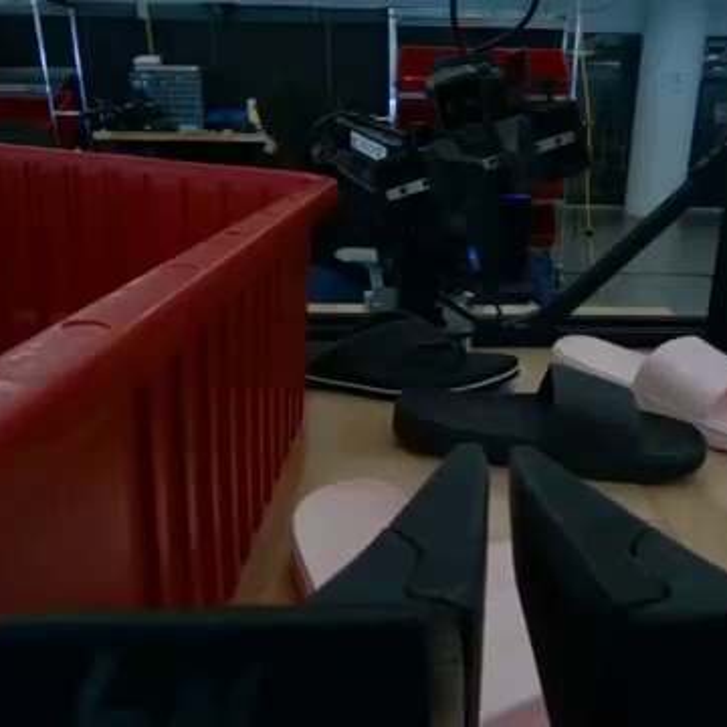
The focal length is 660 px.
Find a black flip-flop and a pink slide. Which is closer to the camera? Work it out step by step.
Black flip-flop: pixel (580, 423), depth ≈ 47.7 cm
Pink slide: pixel (687, 382), depth ≈ 55.0 cm
Compare the depths: 47.7 < 55.0
Closer: black flip-flop
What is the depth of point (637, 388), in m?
0.599
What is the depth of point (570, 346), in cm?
68.7
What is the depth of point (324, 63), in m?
4.246
